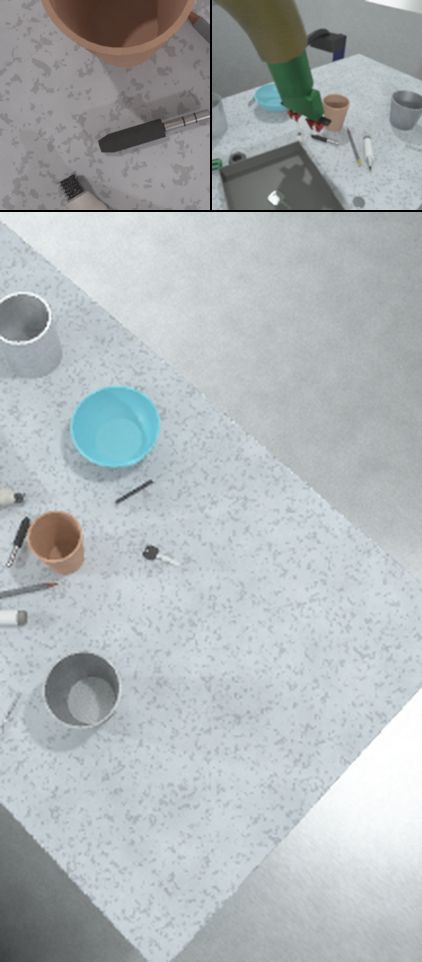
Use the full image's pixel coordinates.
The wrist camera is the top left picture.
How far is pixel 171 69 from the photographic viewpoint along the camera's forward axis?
234 millimetres

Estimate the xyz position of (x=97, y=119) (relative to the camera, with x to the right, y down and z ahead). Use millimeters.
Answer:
(-4, 9, 235)

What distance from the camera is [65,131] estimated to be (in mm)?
236

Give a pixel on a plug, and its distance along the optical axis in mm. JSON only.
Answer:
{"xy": [147, 132], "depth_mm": 220}

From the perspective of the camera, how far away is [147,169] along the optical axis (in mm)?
230

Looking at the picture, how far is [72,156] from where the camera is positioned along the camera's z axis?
9.22 inches

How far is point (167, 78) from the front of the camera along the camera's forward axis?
234 millimetres

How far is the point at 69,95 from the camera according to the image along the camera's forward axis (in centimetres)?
23.8

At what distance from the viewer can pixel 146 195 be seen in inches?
8.98

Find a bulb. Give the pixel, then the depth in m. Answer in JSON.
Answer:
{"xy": [85, 208], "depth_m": 0.211}

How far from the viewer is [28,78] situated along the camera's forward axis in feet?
0.790
